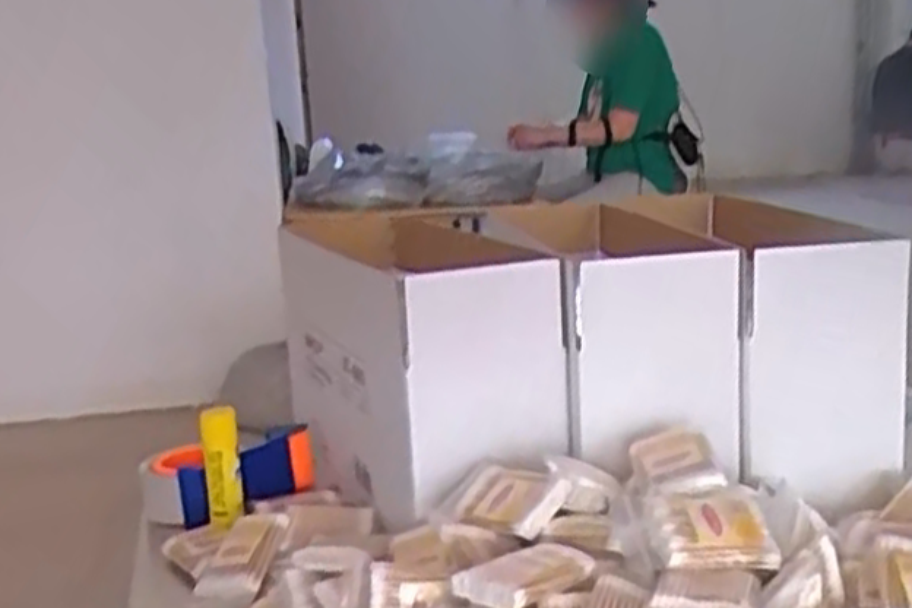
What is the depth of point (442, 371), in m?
0.872
